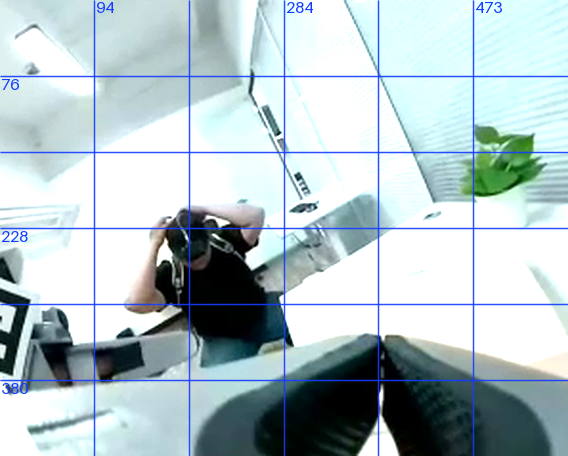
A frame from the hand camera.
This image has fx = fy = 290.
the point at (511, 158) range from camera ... 39.3 centimeters.
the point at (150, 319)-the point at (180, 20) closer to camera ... The point at (180, 20).
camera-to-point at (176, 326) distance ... 405.5 centimeters.
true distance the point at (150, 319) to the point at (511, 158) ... 461.2 centimeters.
